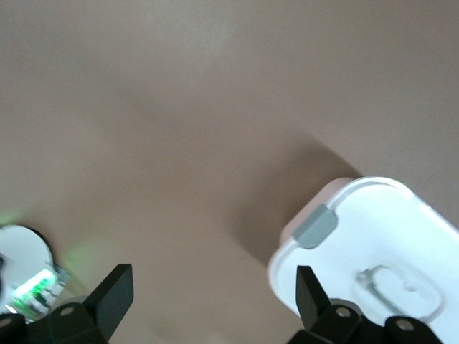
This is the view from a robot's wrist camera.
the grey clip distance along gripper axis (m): 0.212
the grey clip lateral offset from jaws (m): right: 0.125
